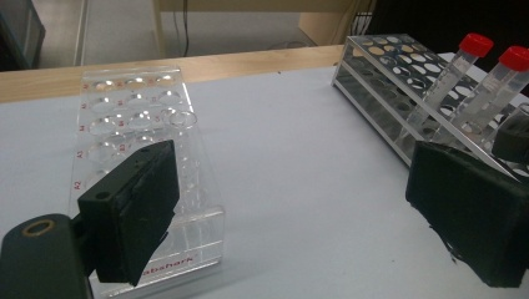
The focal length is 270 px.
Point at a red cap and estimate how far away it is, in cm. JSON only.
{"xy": [477, 45], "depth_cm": 22.1}
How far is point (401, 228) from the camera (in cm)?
24.5
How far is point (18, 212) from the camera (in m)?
0.21
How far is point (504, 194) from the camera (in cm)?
6.5
